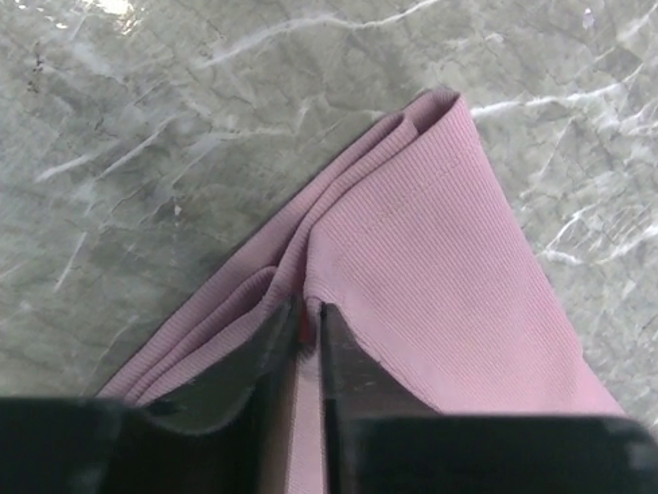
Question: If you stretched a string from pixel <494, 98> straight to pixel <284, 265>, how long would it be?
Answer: 10.6 cm

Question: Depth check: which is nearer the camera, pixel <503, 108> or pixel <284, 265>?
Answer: Pixel <284, 265>

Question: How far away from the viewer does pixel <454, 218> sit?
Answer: 20.8 cm

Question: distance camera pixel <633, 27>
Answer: 22.5 cm

